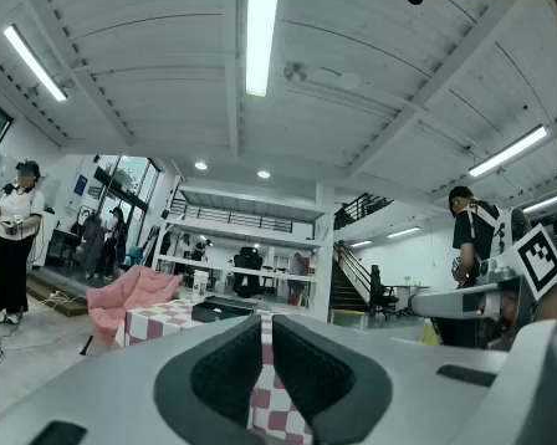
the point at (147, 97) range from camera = 188 centimetres
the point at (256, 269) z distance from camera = 309 centimetres
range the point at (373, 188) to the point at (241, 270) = 272 centimetres
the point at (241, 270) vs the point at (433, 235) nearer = the point at (241, 270)
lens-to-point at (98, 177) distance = 385 centimetres
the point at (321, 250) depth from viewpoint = 255 centimetres
